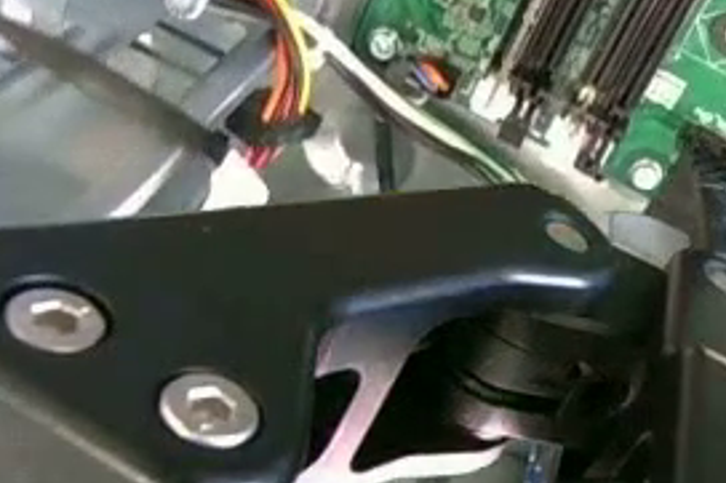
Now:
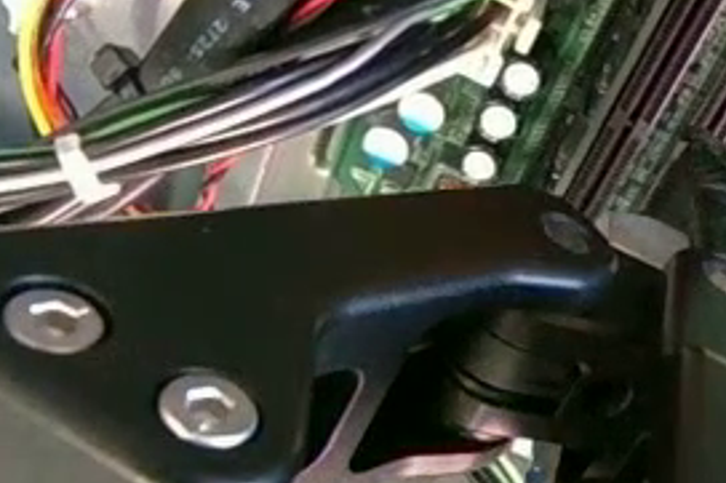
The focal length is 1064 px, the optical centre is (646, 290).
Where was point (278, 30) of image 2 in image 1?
out of view
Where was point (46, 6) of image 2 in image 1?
out of view
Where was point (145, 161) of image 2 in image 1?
out of view
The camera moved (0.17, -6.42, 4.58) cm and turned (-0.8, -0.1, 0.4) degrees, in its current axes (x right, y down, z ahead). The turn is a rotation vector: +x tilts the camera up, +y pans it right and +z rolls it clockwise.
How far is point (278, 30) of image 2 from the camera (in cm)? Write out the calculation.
Same point in image 1: out of view, so can't triangulate
Depth by eye ≈ 12.2 cm
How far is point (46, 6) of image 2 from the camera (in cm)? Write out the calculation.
Same point in image 1: out of view, so can't triangulate
Depth by eye ≈ 17.0 cm
